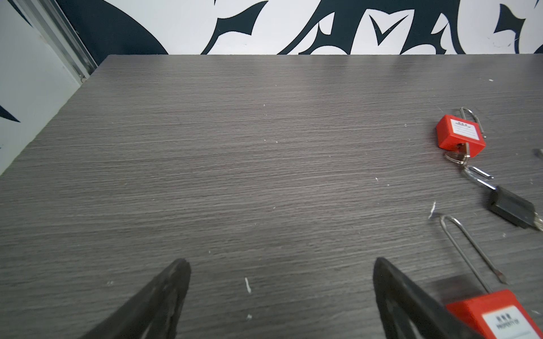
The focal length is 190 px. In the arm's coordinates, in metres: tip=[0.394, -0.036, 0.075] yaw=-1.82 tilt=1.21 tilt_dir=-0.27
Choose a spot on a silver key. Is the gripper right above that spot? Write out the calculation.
Silver key: at (467, 150)
Spot straight below the gripper: (273, 296)
Gap right in the picture ≈ 0.223 m
Gap up in the picture ≈ 0.128 m
Picture right, in the arm's axes = (cos(yaw), sin(yaw)) = (cos(-1.82), sin(-1.82)) = (-0.247, -0.969)
Picture up, in the arm's axes = (-sin(yaw), cos(yaw)) = (0.969, -0.247)
Move = gap right * picture right + gap up * picture up = 0.223 * (-0.247, -0.969) + 0.128 * (0.969, -0.247) = (0.069, -0.248) m
New position = tip + move = (0.394, -0.036) + (0.069, -0.248) = (0.463, -0.284) m
Length of the move = sqrt(0.069^2 + (-0.248)^2) = 0.257 m
Lined up (within 0.02 m)? 0.257 >= 0.02, so no
